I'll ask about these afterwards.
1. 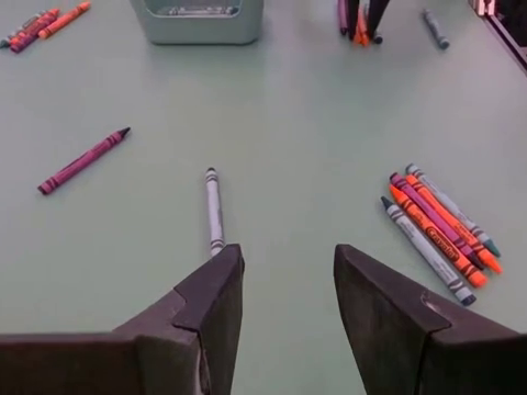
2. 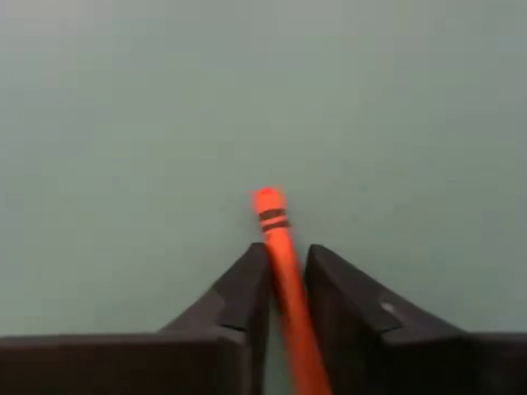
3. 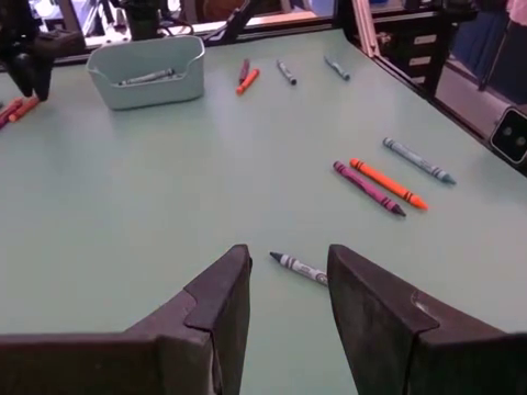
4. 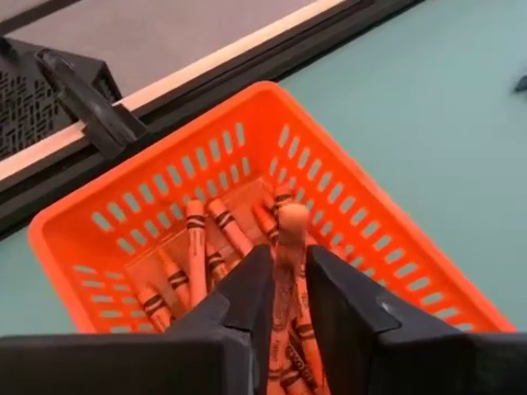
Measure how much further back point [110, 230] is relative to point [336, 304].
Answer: 8.0 cm
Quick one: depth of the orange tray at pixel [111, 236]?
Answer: 15.7 cm
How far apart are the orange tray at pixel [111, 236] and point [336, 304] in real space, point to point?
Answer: 11.7 cm
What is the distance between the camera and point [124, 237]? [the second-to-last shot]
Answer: 30.5 cm
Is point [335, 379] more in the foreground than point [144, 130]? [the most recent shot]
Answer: Yes
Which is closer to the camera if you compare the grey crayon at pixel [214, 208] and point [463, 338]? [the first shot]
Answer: Point [463, 338]
